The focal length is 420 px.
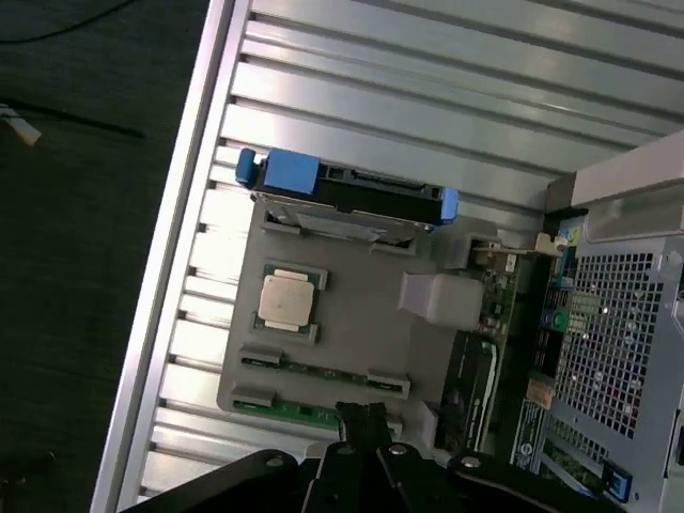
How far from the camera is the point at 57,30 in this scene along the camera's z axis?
48.98 inches

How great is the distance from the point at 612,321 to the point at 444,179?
0.581 feet

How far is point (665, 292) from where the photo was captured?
0.777 ft

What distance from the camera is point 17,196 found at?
1.216 meters

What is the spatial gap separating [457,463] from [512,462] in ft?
1.023

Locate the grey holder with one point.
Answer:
(359, 326)

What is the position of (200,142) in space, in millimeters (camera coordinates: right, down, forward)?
(-129, -109, 386)

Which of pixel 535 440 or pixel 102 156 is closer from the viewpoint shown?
pixel 535 440

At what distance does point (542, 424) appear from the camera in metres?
0.334

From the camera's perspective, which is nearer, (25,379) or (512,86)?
(512,86)

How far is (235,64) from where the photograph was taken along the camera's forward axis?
382mm

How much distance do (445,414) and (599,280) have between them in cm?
15.3

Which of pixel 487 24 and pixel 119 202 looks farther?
pixel 119 202

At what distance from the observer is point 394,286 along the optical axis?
37.0 centimetres

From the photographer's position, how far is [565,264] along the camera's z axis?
0.343 m

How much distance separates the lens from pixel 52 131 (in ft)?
4.018

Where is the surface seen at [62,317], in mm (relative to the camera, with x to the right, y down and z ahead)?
(-801, 163, 1198)

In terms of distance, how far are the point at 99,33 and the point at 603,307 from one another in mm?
1494
